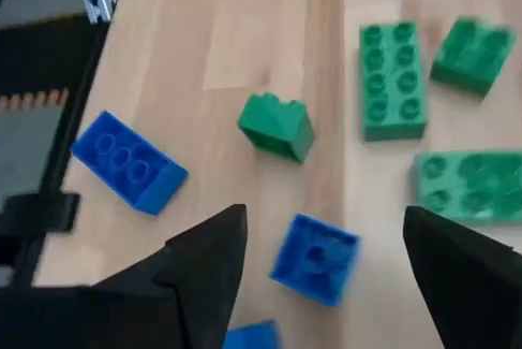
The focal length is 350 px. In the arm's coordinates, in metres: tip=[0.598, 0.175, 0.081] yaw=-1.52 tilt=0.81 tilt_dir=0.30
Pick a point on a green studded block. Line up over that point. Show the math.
Green studded block: pixel (485, 188)
Where the gripper would land: (355, 250)
Error right in the image: about 0.060 m
Error up in the image: about 0.022 m
Image right, in the arm's axes = (cos(yaw), sin(yaw)) = (cos(-1.52), sin(-1.52)) = (0.051, -0.999)
Image up, in the arm's axes = (-sin(yaw), cos(yaw)) = (0.999, 0.051)
Move = error right * image right + error up * image up = 0.060 * (0.051, -0.999) + 0.022 * (0.999, 0.051) = (0.025, -0.059) m
Goal = tip + move = (0.598, 0.175) + (0.025, -0.059) = (0.623, 0.116) m
Length of the move = sqrt(0.025^2 + (-0.059)^2) = 0.064 m
Already lined up (within 0.02 m)? 0.064 >= 0.02, so no
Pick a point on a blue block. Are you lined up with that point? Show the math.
Blue block: pixel (137, 171)
Where the gripper would land: (355, 250)
Error right in the image: about -0.115 m
Error up in the image: about 0.043 m
Image right, in the arm's axes = (cos(yaw), sin(yaw)) = (cos(-1.52), sin(-1.52)) = (0.051, -0.999)
Image up, in the arm's axes = (-sin(yaw), cos(yaw)) = (0.999, 0.051)
Move = error right * image right + error up * image up = -0.115 * (0.051, -0.999) + 0.043 * (0.999, 0.051) = (0.037, 0.117) m
Goal = tip + move = (0.598, 0.175) + (0.037, 0.117) = (0.635, 0.292) m
Length of the move = sqrt(0.037^2 + 0.117^2) = 0.123 m
Lined up (within 0.02 m)? 0.123 >= 0.02, so no
